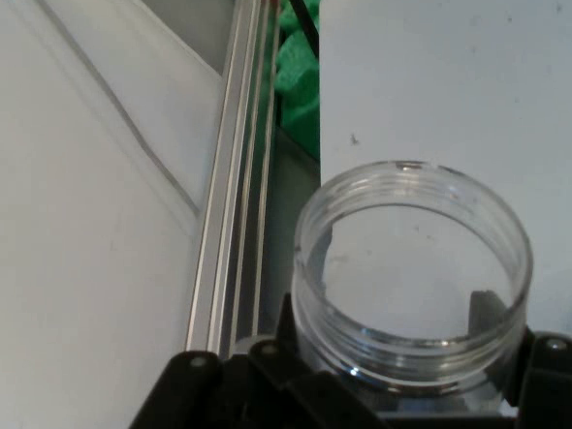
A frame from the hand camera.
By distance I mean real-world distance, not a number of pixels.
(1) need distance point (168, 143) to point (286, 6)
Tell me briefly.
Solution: Close to 350 mm.
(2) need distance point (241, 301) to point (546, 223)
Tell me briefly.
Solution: Close to 300 mm.
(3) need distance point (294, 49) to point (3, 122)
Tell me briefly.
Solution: Close to 421 mm.
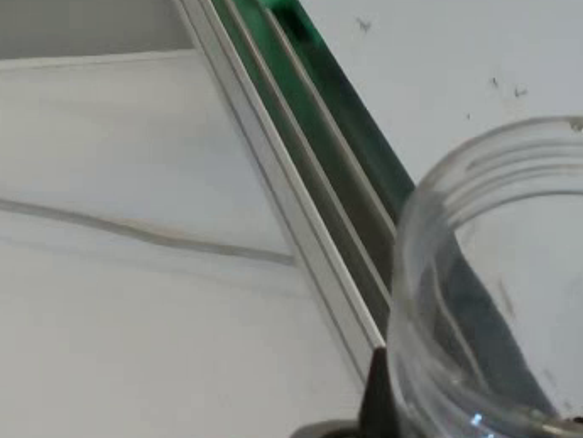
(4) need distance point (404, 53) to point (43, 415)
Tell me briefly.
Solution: Close to 318 mm.
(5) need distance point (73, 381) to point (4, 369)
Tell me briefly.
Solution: Close to 43 mm.
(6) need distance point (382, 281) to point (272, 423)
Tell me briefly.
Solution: Close to 116 mm.
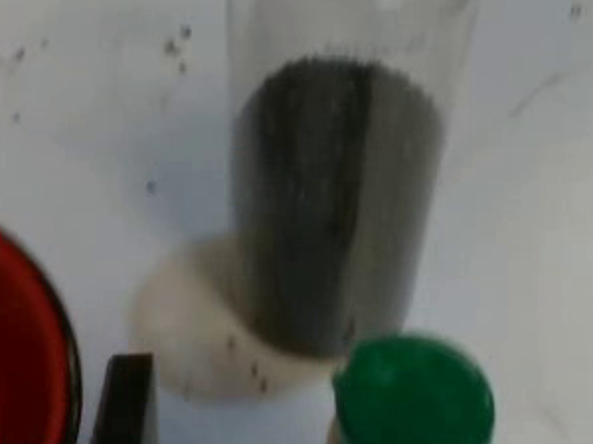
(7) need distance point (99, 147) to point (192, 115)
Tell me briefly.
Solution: Close to 39 mm.
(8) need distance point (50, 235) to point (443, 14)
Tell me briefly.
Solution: Close to 203 mm.
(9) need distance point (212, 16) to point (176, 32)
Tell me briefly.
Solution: Close to 17 mm.
